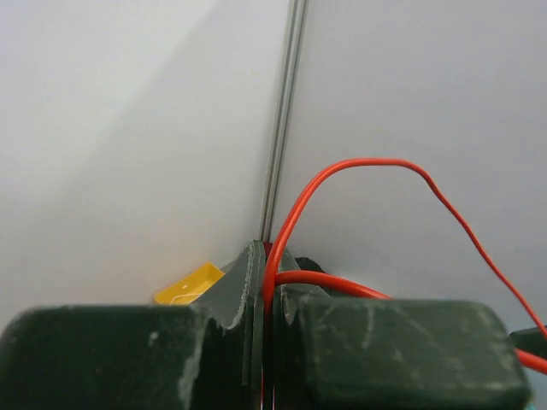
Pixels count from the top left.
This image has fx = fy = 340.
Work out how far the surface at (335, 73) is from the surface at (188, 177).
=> 41.0 cm
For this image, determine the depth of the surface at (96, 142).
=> About 55.5 cm.
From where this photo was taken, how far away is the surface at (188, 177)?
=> 74.6 cm or so.
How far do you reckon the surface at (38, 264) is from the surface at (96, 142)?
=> That's roughly 23.3 cm.
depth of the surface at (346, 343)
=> The depth is 3.1 cm.
